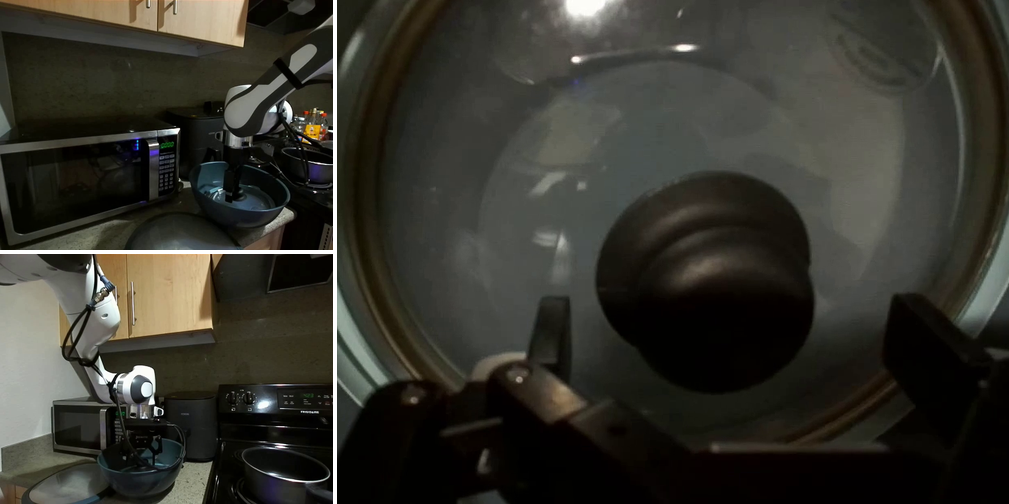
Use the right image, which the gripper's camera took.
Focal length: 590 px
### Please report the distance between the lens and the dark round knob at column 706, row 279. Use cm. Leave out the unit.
14.9

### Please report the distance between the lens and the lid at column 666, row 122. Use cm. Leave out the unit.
17.5

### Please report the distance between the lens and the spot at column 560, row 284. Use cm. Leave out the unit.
18.0

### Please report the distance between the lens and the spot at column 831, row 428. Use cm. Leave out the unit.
19.5

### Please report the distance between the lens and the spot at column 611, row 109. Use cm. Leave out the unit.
17.1

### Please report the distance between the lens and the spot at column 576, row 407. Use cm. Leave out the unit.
9.9

